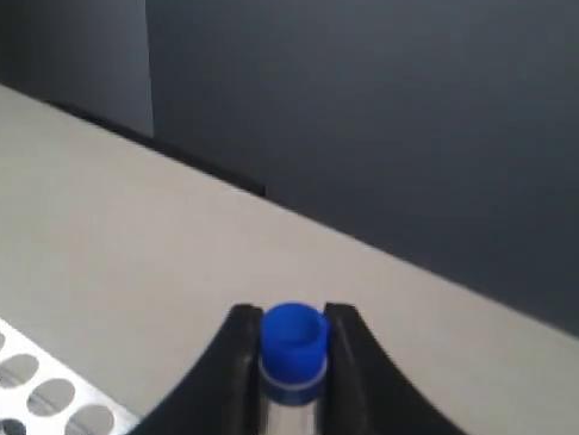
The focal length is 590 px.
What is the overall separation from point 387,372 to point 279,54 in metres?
0.841

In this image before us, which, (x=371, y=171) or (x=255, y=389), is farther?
(x=371, y=171)

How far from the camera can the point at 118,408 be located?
27.6 cm

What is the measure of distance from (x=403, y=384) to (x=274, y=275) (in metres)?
0.412

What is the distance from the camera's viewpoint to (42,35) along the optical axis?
1332 mm

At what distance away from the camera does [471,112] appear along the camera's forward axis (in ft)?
2.367

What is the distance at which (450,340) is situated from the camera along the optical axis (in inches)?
17.68

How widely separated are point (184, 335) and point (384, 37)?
1.633 feet

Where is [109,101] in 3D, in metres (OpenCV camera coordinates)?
(-0.387, -0.248, 1.257)

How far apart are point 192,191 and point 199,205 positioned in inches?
1.09

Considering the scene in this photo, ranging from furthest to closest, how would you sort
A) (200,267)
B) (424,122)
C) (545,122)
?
(424,122) → (545,122) → (200,267)

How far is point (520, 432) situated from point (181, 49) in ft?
2.785

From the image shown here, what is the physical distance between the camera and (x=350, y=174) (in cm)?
88.6

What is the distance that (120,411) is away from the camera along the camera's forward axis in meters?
0.274

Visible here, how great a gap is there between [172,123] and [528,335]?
839mm

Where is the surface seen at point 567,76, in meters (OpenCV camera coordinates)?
(0.302, -0.153, 0.632)

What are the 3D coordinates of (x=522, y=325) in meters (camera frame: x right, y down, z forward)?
(0.183, 0.085, 0.468)

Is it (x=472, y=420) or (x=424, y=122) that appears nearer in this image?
(x=472, y=420)

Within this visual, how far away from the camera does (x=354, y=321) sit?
0.109 metres

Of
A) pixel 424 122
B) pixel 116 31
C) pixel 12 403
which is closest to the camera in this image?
pixel 12 403

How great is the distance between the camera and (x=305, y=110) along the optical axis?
0.897 metres

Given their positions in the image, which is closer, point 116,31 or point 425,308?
point 425,308

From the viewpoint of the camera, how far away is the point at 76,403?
27.7 centimetres
